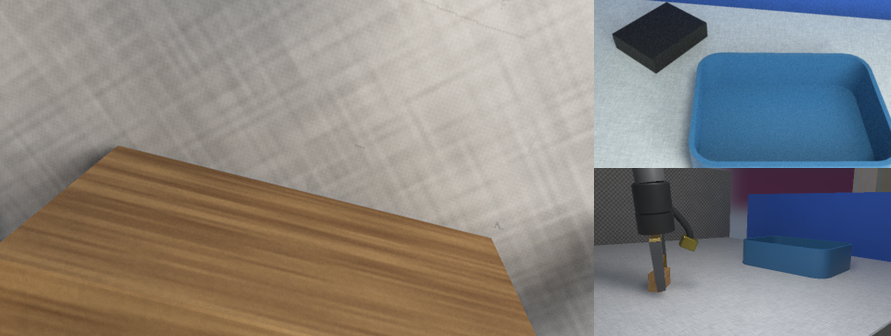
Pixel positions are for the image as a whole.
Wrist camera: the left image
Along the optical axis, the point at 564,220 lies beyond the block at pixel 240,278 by 2.3 cm.
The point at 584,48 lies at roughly 7.9 cm from the camera.
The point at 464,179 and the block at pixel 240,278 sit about 4.4 cm from each other.
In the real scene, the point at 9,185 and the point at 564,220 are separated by 10.1 cm, point to point.
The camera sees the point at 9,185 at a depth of 10.0 cm.
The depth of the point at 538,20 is 7.8 cm.
